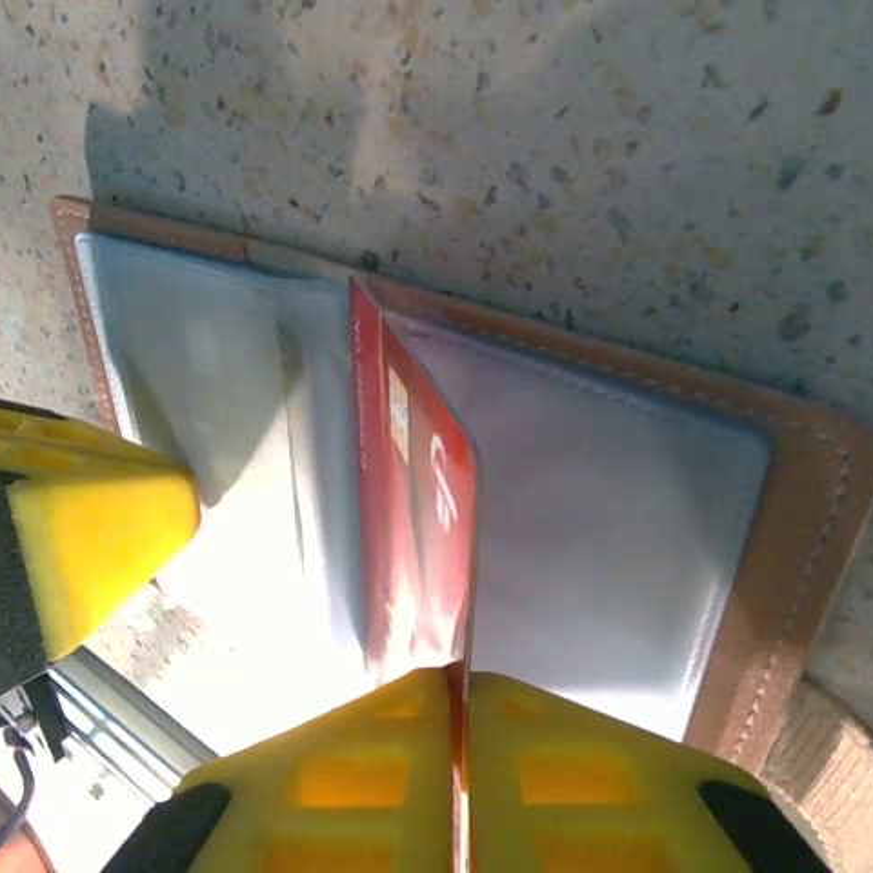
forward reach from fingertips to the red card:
1.9 centimetres
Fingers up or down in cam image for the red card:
up
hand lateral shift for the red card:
left 0.6 centimetres
